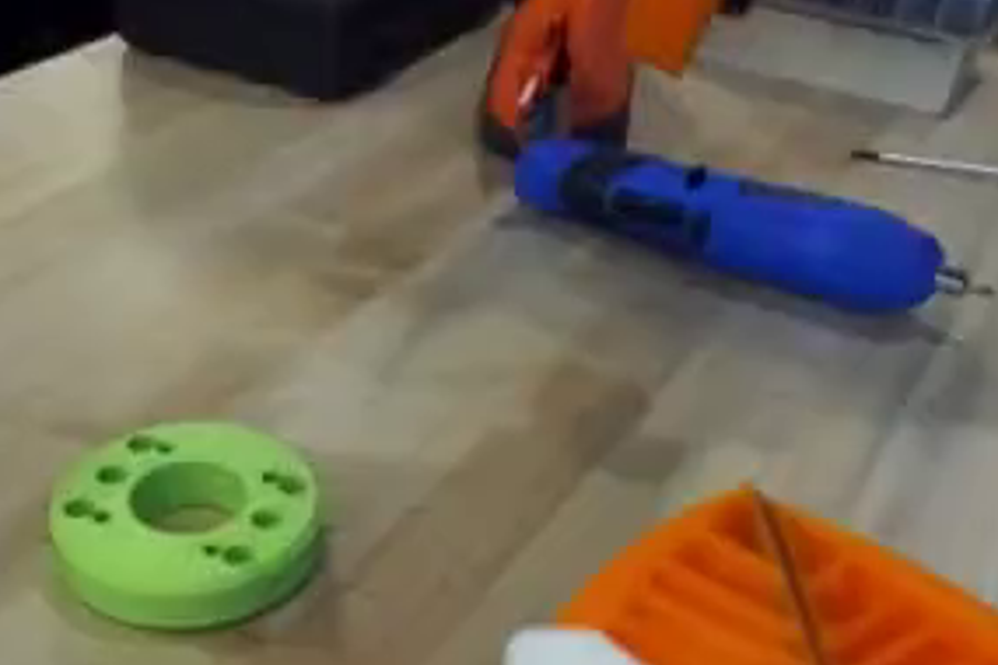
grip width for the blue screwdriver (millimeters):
44
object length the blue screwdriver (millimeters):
228
